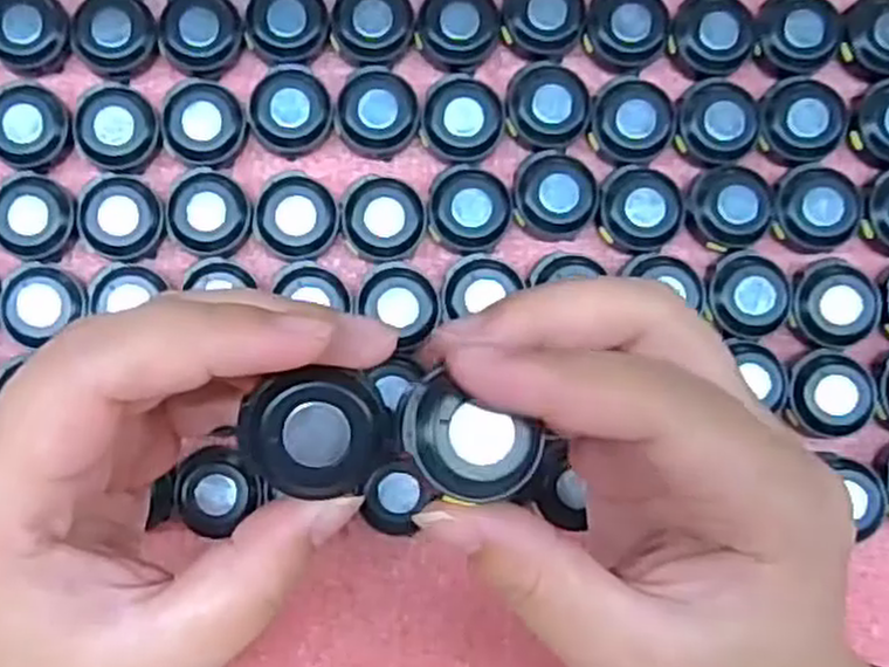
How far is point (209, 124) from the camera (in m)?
0.307
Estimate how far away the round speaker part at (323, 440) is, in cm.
18.3
